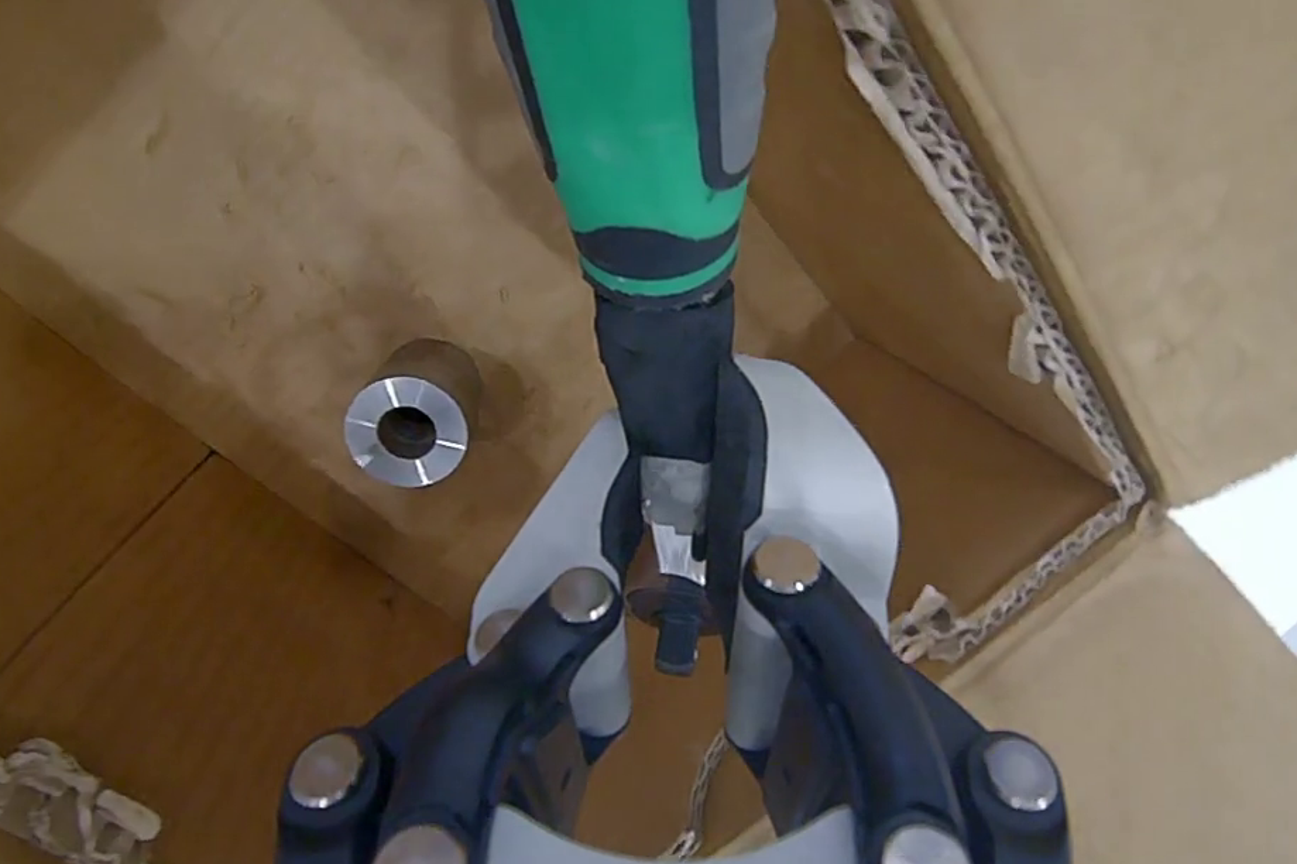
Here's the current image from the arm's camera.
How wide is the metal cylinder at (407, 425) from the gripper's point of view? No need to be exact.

about 55 mm

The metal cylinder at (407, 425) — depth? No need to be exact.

about 243 mm

